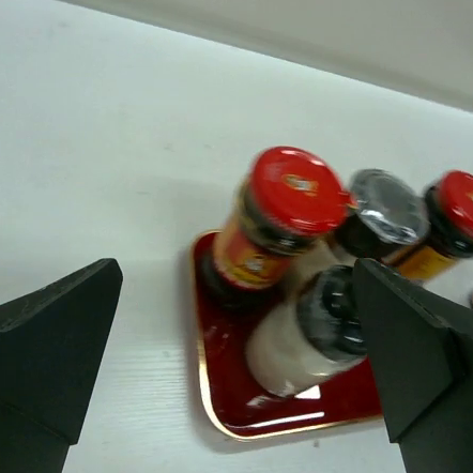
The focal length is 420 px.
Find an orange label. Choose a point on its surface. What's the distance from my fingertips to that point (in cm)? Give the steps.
Where the fingertips would meet: at (234, 268), depth ≈ 14.9 cm
Orange label: at (245, 264), depth ≈ 28.8 cm
Forward = object depth − fingertip depth = 28.8 − 14.9 = 13.9 cm
Right of the fingertips ≈ 0.3 cm
Down from the fingertips ≈ 1.3 cm
Distance = √(forward² + right² + down²) = √(13.9² + 0.3² + 1.3²) = 14.0 cm
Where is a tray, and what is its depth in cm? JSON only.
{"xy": [240, 408], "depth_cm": 30.2}
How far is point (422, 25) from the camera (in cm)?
60.9
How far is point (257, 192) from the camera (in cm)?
24.6
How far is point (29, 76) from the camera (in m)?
0.411
